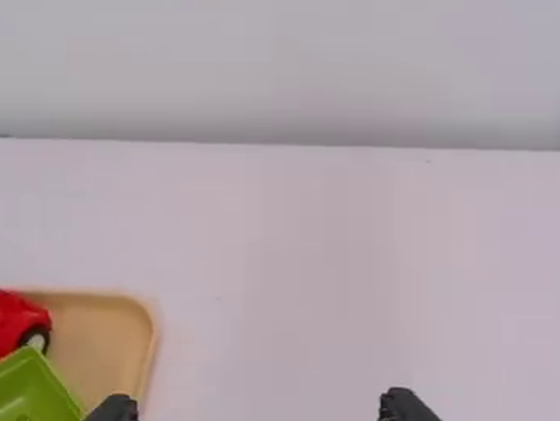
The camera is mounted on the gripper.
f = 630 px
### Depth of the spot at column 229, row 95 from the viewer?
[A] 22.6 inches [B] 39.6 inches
[A] 22.6 inches

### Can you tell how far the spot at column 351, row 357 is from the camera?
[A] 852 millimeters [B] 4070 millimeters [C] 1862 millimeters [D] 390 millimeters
[D] 390 millimeters

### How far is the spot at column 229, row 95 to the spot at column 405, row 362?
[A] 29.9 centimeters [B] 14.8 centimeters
[A] 29.9 centimeters

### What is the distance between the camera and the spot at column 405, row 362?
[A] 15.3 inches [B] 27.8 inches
[A] 15.3 inches

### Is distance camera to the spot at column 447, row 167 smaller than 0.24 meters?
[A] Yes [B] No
[B] No

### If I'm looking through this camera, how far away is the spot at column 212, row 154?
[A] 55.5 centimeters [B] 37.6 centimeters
[A] 55.5 centimeters

